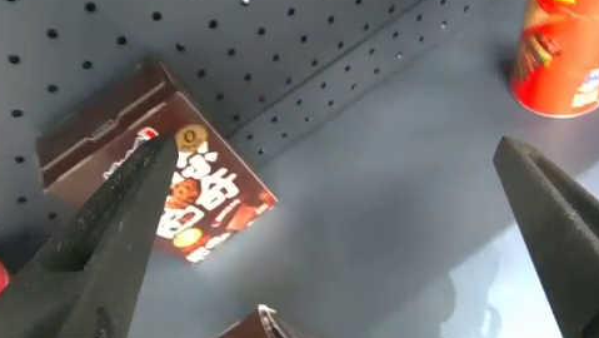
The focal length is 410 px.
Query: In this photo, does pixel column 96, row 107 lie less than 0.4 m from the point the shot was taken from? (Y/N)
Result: Y.
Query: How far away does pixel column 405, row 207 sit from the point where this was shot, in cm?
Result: Roughly 31.3 cm.
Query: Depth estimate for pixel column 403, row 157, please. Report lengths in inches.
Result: Roughly 13.2 in.
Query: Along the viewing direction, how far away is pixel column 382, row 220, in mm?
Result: Roughly 313 mm.
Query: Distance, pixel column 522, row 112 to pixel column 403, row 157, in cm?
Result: Roughly 9.7 cm.
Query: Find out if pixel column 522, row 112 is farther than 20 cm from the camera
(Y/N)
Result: Y.
